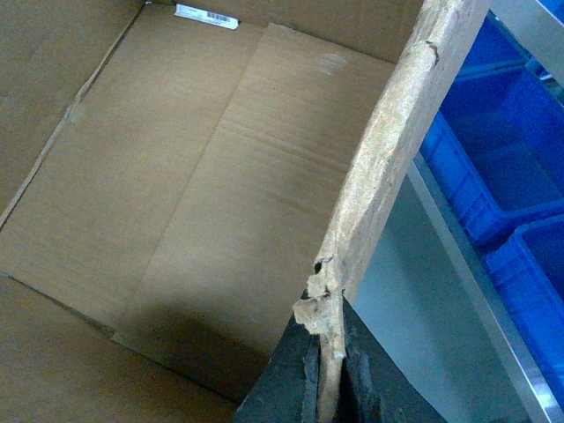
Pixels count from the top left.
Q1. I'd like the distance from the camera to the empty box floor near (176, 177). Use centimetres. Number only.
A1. 29.7

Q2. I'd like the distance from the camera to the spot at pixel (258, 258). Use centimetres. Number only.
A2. 27.0

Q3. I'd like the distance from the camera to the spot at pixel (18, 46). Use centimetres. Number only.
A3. 26.7

